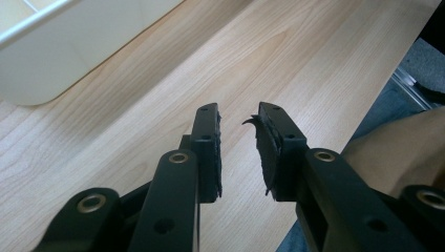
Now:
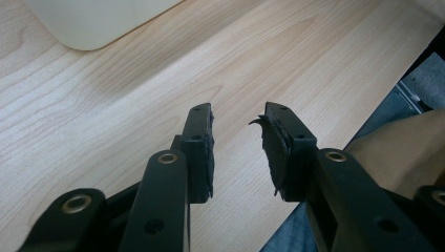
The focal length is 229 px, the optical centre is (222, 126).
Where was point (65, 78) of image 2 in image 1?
[17, 137]
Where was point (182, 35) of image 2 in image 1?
[143, 70]
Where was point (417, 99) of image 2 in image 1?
[412, 81]
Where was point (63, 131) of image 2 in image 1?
[19, 198]
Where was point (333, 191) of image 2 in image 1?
on the gripper
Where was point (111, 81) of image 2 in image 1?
[69, 133]
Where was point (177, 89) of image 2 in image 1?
[142, 132]
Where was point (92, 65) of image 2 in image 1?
[47, 119]
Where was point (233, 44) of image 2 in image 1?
[200, 73]
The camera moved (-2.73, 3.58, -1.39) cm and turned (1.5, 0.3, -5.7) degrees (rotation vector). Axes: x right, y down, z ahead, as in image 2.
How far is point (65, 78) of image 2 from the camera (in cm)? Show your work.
Match in image 1: (17, 137)
Lens distortion: small
Without the rotation = (17, 137) rotated by (-1.5, -0.3, 5.7) degrees = (14, 122)
Disparity in x = 14 − 65 = -51 px
Pixels from centre = 14 − 222 = -208 px
Depth = (focal length × move right − pixels from centre × move ahead) / disparity = (229 × (-2.73) − (-208) × (-1.39)) / (-51) = (-625.17 − 289.12) / (-51) = -914.29 / (-51) = 17.9 cm
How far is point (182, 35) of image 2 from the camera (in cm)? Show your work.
Match in image 1: (143, 70)
Lens distortion: small
Without the rotation = (143, 70) rotated by (-1.5, -0.3, 5.7) degrees = (148, 69)
Disparity in x = 148 − 182 = -34 px
Pixels from centre = 148 − 222 = -74 px
Depth = (focal length × move right − pixels from centre × move ahead) / disparity = (229 × (-2.73) − (-74) × (-1.39)) / (-34) = (-625.17 − 102.86) / (-34) = -728.03 / (-34) = 21.4 cm
